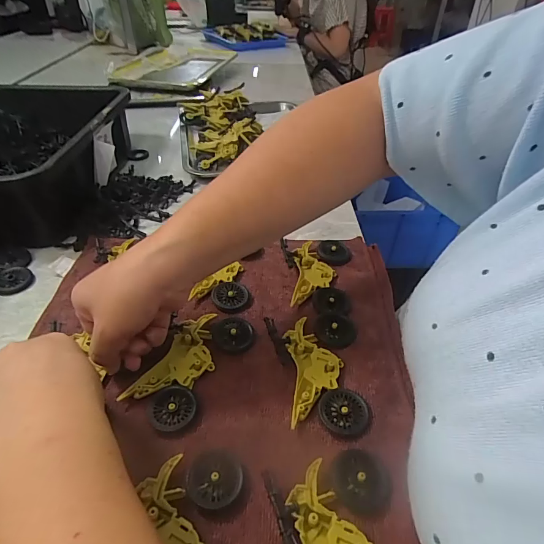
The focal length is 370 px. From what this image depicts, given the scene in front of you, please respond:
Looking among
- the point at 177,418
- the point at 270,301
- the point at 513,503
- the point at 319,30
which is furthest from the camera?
the point at 319,30

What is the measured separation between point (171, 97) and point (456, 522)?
994 mm

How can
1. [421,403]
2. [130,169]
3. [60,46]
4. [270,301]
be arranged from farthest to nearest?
[60,46]
[130,169]
[270,301]
[421,403]

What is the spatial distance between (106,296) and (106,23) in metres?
1.610

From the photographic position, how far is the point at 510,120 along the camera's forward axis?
228 millimetres

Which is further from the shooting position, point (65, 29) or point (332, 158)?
point (65, 29)

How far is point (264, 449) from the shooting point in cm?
26.8

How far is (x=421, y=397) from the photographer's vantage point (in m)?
0.241

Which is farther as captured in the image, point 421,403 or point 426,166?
point 426,166

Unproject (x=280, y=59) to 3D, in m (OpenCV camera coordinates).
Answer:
(0.030, -0.759, 1.338)

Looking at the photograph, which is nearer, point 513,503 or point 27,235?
point 513,503

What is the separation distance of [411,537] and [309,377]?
121mm

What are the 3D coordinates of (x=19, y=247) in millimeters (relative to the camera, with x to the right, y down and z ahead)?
(-301, -29, 446)

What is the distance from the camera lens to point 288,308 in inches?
14.72

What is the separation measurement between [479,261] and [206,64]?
1.194 m

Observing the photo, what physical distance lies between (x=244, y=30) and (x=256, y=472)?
1627 mm

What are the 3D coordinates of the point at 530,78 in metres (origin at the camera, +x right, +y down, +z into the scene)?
(0.147, -0.110, 0.213)

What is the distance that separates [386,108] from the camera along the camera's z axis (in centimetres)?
27.5

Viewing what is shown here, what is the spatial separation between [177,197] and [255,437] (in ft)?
1.277

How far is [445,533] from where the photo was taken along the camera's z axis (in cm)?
18.8

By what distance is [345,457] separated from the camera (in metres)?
0.259

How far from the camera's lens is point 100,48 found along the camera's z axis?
148.9cm

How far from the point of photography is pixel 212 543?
8.82 inches
